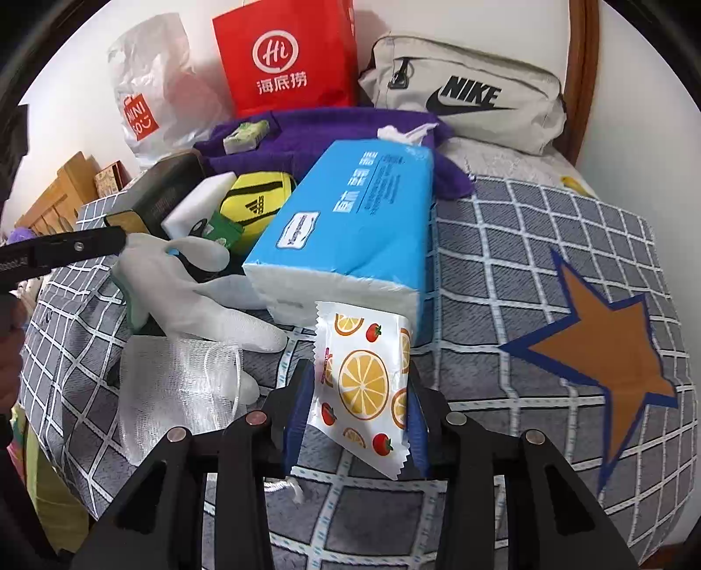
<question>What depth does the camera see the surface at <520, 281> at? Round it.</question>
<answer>17 cm.</answer>
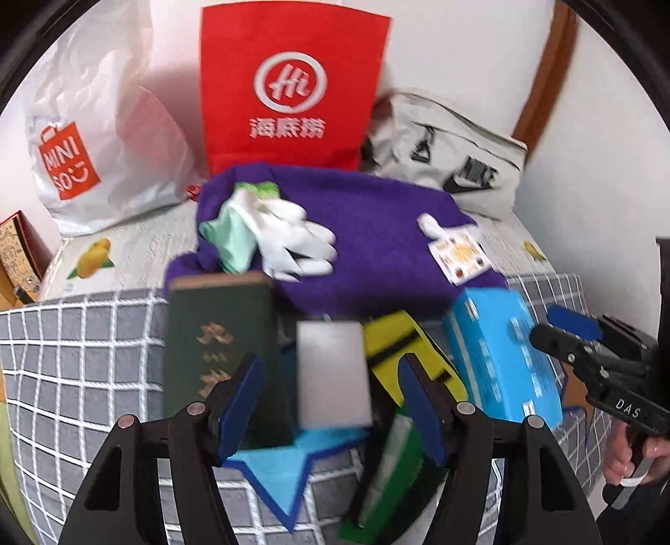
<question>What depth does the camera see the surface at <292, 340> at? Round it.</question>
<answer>22 cm.</answer>
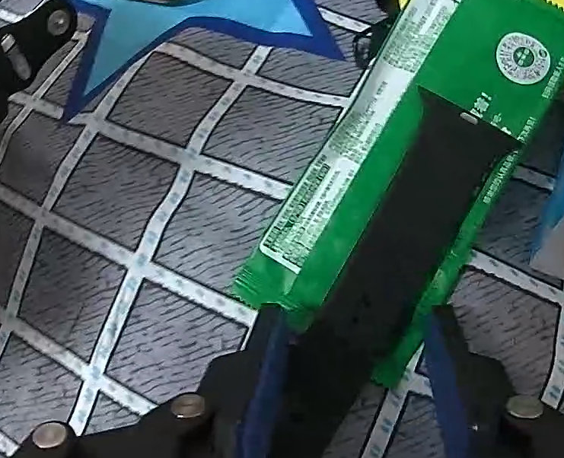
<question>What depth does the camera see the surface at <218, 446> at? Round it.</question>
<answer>8 cm.</answer>
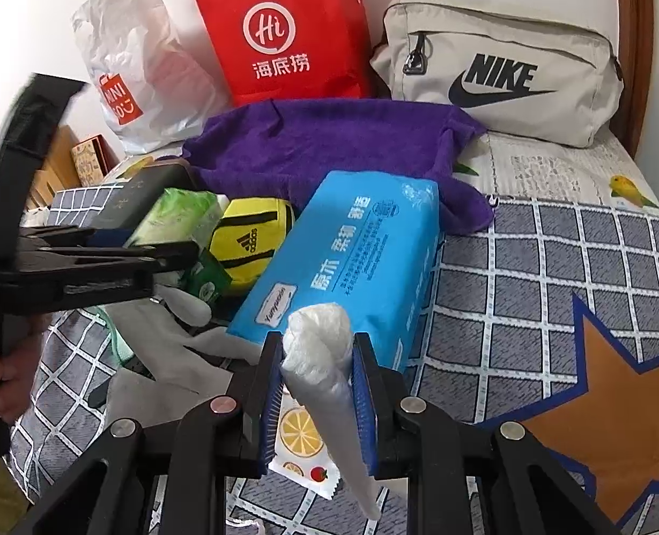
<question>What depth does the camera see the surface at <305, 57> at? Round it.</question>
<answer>41 cm.</answer>
